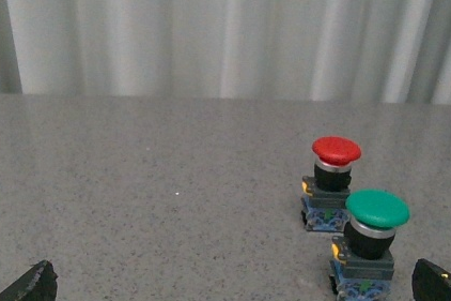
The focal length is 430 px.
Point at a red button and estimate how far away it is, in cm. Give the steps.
Location: (335, 150)
Edges: (313, 151), (360, 151)
Size in the image = 360 − 313 = 47 px
Physical size ≈ 3.5 cm
Distance = focal length × physical size / size in the image = 430 × 3.5 / 47 = 32.0 cm
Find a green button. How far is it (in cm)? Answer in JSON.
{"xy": [375, 208], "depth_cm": 25.8}
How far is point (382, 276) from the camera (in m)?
0.28
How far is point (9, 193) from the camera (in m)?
0.41
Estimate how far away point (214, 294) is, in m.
0.30
